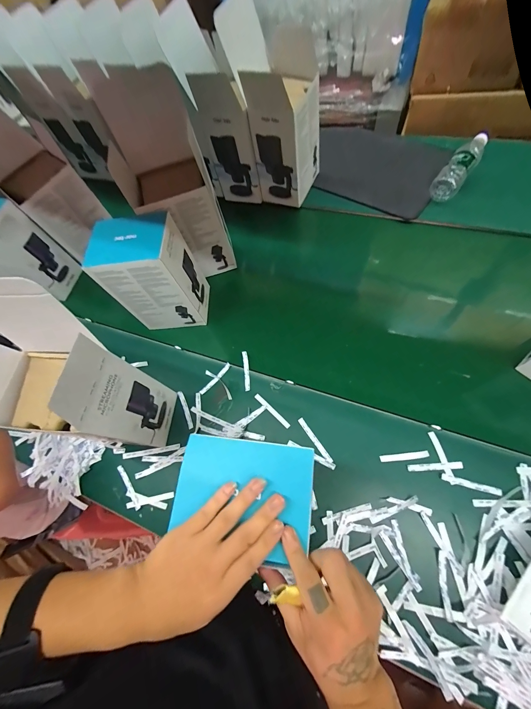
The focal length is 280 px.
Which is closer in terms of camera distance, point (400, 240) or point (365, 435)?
point (365, 435)

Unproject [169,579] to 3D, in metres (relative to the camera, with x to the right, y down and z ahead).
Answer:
(-0.087, 0.204, 0.255)

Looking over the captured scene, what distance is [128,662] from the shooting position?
9.99 inches

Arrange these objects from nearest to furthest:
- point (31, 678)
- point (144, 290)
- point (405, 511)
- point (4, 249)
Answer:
point (31, 678) < point (405, 511) < point (144, 290) < point (4, 249)

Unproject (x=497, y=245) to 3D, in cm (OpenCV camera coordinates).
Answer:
(103.6, -48.7, 125.2)

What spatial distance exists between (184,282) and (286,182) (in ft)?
1.333

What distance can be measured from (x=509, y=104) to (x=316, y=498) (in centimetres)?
112.2

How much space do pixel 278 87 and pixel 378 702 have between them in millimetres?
872

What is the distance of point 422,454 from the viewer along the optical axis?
49.4 cm

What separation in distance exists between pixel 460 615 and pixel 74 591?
1.665ft

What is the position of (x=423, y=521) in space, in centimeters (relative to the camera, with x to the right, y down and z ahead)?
(25.6, 27.1, 45.5)

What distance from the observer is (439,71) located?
759 millimetres

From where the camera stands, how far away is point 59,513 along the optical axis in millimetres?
714

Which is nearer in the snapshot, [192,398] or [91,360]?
[91,360]

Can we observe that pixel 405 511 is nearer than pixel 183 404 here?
Yes

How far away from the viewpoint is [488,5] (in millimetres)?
608

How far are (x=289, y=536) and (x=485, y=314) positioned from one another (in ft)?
5.355

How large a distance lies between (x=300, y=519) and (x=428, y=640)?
1.086 ft

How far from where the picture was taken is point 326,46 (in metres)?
1.036

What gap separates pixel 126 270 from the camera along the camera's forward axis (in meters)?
0.500

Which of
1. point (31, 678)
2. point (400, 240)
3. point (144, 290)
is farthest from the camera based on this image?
point (400, 240)

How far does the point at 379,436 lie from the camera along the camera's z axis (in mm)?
516

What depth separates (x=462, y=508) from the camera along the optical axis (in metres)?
0.460
